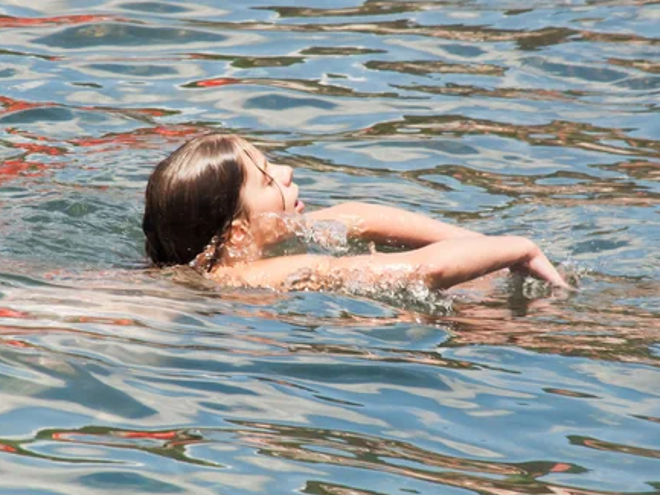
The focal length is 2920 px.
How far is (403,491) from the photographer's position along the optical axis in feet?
25.0

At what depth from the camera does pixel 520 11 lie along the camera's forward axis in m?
21.0

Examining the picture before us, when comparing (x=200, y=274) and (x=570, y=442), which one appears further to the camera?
(x=200, y=274)

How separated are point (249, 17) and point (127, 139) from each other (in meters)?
4.19

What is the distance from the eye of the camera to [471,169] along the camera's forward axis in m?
16.0

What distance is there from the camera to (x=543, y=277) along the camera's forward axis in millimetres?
11661

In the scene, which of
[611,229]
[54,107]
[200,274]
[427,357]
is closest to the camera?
[427,357]

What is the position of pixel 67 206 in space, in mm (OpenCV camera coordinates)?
(-1272, -200, 14149)

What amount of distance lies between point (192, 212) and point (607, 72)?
765cm

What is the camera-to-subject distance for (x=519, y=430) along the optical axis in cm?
867

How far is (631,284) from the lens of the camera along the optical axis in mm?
12312

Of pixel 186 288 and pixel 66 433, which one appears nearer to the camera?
pixel 66 433

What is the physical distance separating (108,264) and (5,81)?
218 inches

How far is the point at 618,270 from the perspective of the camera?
12836 millimetres

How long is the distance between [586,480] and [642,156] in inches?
333

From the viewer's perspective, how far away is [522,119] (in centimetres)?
1734

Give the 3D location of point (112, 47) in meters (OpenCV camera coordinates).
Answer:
(-1.46, -1.34, 19.53)

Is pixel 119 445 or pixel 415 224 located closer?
pixel 119 445

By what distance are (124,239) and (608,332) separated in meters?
3.61

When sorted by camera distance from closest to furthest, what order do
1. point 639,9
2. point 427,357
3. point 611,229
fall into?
point 427,357
point 611,229
point 639,9

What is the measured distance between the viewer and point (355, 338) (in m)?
10.2

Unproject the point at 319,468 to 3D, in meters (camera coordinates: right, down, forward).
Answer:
(-0.03, 0.60, 7.91)

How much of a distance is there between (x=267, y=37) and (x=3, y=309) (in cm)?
964
